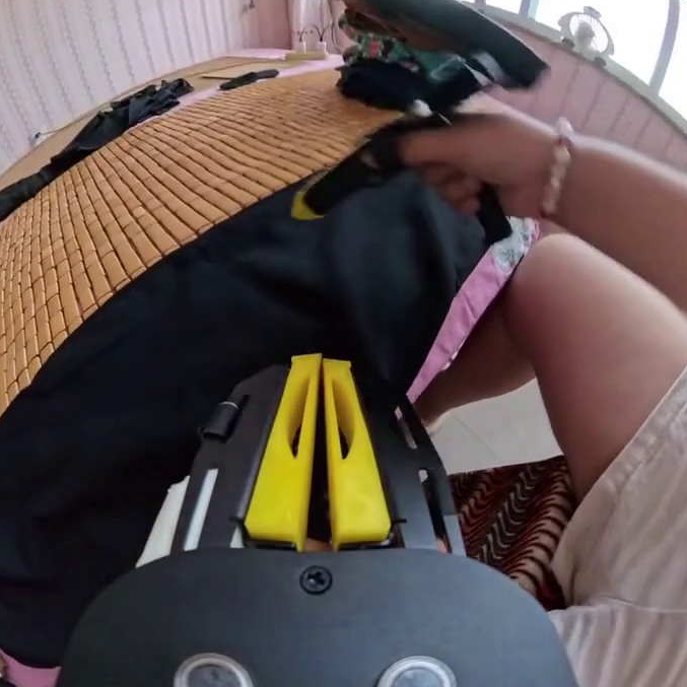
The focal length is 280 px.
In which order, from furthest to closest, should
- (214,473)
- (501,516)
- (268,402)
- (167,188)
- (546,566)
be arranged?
1. (167,188)
2. (501,516)
3. (546,566)
4. (268,402)
5. (214,473)

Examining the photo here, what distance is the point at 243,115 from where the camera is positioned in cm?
57.2

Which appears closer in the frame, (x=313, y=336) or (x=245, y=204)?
(x=313, y=336)

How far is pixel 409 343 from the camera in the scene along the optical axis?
258mm

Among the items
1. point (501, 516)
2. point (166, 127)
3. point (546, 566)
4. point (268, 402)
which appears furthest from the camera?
point (166, 127)

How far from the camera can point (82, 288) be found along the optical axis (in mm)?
293

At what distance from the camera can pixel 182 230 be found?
34.7 centimetres

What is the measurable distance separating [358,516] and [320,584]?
0.019 meters

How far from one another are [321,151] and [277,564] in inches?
22.56

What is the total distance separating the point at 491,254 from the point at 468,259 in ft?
0.185

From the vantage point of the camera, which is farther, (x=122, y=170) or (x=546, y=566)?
(x=122, y=170)

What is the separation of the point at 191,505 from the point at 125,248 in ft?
1.418

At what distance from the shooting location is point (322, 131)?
50.8 cm

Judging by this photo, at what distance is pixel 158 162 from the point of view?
1.508 feet

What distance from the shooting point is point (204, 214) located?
1.200 feet

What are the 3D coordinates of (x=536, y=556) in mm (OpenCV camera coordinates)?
(203, 215, 204)

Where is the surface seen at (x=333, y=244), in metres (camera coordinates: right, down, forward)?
(-0.010, -0.108, 0.299)

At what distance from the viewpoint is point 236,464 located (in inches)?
2.77

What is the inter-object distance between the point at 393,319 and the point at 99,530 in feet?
1.118

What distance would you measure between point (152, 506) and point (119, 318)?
21.1cm

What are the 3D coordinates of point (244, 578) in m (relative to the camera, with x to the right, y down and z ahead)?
(-0.019, 0.046, 0.042)

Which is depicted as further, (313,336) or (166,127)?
(166,127)

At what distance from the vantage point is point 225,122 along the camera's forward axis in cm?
55.0
